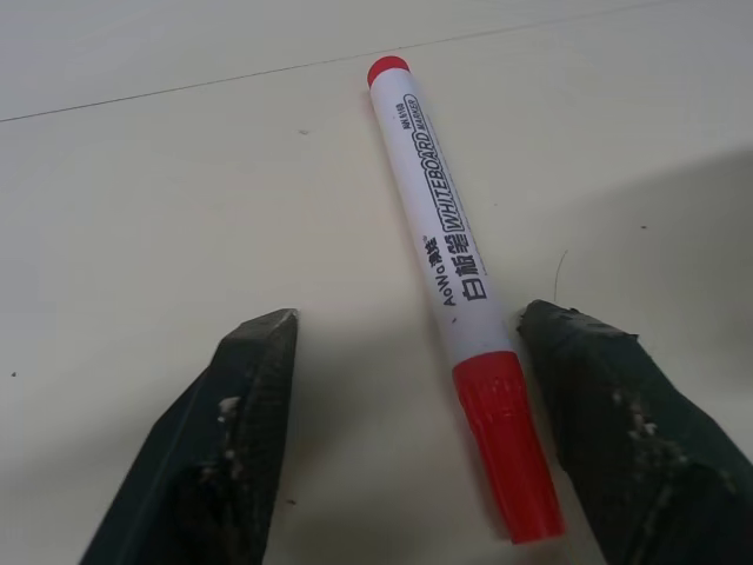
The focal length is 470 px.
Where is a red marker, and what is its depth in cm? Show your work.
Pixel: (459, 296)
Opposite edges: (432, 307), (493, 290)
Size in pixels = sqrt((493 - 432)^2 + (307 - 290)^2) = 63 px
True size: about 1.3 cm
Distance = focal length * true size / size in pixels = 470 * 1.3 / 63 = 9.7 cm
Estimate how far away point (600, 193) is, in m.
0.12
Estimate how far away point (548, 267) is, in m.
0.11
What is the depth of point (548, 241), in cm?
11.3
